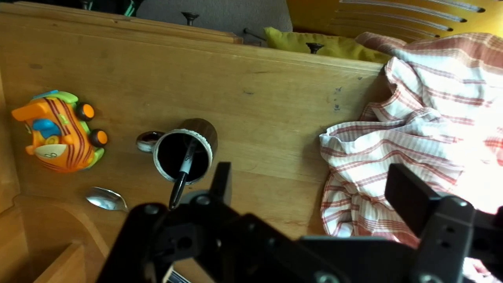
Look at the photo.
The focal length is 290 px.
From where the picture was taken, the toy car near x=64, y=134 is about 402 millimetres away.
Along its longest axis, the spoon near x=106, y=198 measures 64 millimetres.
